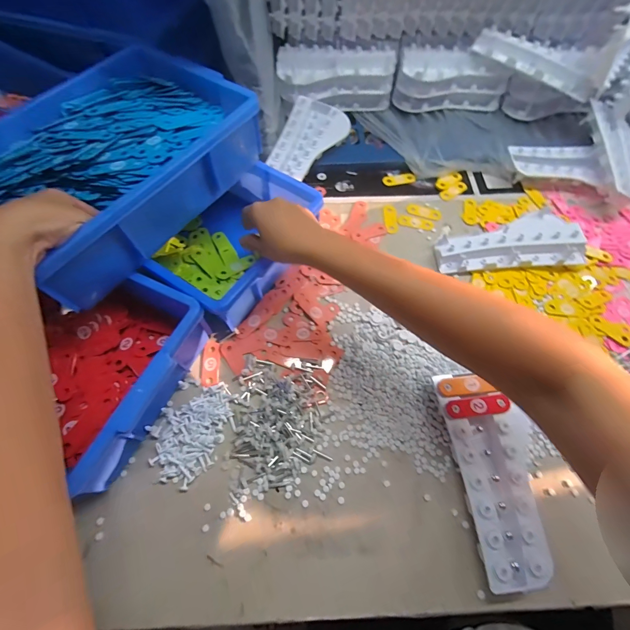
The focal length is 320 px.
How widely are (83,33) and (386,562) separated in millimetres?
907

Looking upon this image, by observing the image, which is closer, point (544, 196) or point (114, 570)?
point (114, 570)

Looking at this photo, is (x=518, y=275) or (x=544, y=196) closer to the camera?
(x=518, y=275)

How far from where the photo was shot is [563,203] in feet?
2.052

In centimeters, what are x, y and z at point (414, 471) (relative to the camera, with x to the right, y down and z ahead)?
(12.5, 19.7, 40.2)

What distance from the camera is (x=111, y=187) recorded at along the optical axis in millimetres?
411

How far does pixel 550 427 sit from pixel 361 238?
389mm

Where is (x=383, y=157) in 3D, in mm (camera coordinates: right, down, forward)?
(138, -319, 648)

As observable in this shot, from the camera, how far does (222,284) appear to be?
0.492 meters

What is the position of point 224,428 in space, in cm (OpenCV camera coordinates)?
(-12.0, 15.0, 42.5)

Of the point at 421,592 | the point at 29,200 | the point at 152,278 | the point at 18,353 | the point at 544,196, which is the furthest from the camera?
the point at 544,196

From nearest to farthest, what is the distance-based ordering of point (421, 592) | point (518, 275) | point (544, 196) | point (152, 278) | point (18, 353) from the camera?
point (18, 353) < point (421, 592) < point (152, 278) < point (518, 275) < point (544, 196)

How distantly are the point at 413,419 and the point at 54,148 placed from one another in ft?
1.938

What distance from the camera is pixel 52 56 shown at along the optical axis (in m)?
0.574

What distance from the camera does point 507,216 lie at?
59.8cm

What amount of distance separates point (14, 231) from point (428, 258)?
0.532 meters

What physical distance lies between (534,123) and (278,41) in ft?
1.862

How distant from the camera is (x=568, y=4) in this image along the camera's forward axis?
626 millimetres

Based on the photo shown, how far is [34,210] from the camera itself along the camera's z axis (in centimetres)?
29.4

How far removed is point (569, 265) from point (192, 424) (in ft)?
2.099

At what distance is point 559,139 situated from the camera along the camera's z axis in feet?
2.181

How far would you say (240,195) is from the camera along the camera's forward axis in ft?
1.908

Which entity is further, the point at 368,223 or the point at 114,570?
the point at 368,223
